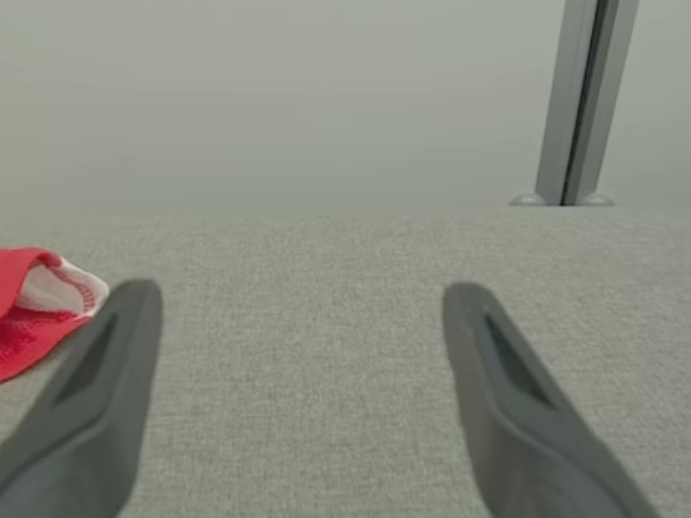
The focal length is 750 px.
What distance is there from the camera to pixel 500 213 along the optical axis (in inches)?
17.79

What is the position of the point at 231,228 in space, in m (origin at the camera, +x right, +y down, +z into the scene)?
(-0.067, -0.018, 0.432)

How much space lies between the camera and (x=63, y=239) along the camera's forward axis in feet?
1.379

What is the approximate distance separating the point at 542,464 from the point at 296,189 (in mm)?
694

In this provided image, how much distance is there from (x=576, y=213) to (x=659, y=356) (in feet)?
0.512

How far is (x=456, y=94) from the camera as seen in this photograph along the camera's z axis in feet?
2.348

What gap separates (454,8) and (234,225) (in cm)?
35.8

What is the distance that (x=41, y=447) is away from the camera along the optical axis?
75 millimetres

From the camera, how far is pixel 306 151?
0.740 m

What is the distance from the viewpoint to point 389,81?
0.707 metres

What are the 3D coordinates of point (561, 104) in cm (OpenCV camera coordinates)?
(20.9, -15.1, 72.8)

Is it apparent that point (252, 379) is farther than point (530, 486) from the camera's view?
Yes

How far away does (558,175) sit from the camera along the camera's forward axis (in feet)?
2.526

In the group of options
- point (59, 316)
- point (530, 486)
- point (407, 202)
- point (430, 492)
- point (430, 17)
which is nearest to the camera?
point (530, 486)

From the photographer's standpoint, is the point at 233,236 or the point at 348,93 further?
the point at 348,93

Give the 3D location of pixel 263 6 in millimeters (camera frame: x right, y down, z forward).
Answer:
(-75, -229, 670)

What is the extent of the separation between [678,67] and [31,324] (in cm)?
63.5

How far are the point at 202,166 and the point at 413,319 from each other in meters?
0.464

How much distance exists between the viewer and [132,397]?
8.6 cm

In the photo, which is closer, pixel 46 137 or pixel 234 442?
pixel 234 442

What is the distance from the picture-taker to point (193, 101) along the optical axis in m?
0.711

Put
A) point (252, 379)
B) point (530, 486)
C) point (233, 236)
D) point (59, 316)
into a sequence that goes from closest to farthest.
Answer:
point (530, 486), point (252, 379), point (59, 316), point (233, 236)

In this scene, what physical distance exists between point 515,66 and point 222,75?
10.90 inches
